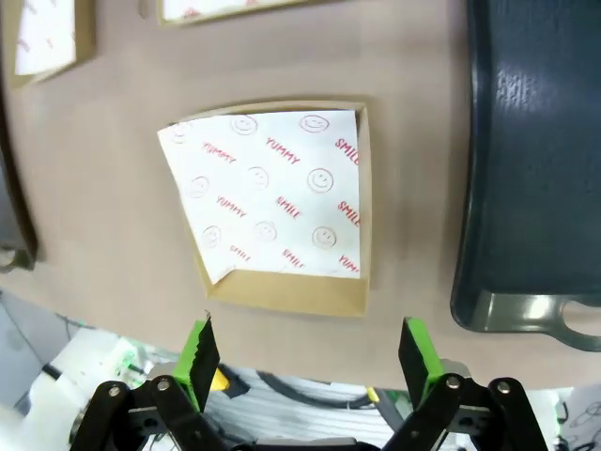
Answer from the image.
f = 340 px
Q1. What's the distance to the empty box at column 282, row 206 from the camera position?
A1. ~23.9 cm

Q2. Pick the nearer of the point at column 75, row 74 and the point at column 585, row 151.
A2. The point at column 585, row 151

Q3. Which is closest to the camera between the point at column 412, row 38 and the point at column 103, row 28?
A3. The point at column 412, row 38

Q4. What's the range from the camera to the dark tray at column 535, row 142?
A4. ~17.2 cm

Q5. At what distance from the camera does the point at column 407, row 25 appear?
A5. ~16.8 cm

